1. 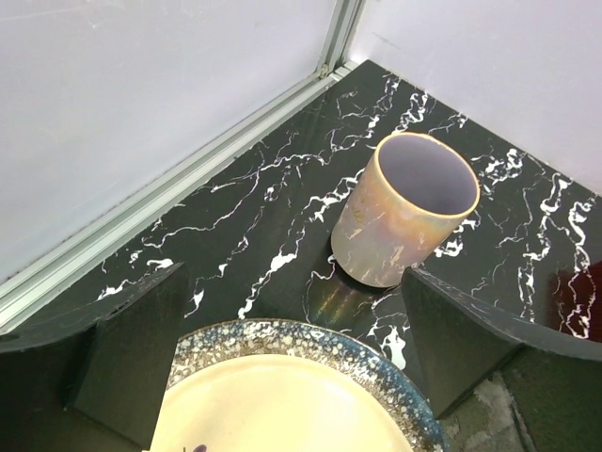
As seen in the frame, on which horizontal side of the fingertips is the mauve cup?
Right.
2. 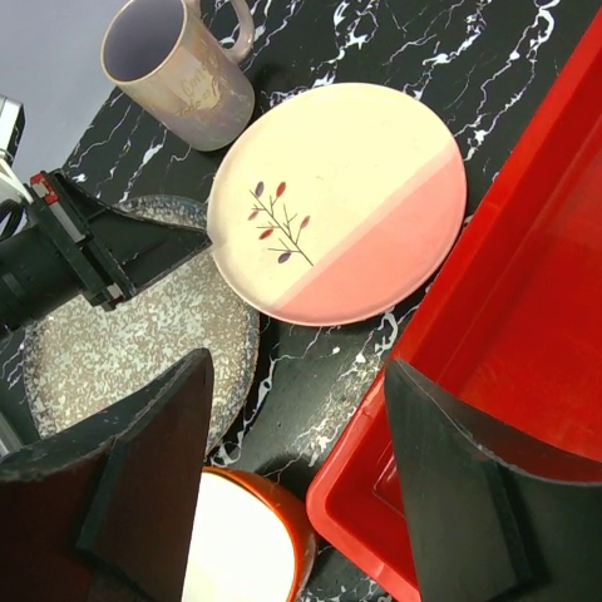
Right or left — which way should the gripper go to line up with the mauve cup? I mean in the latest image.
Left.
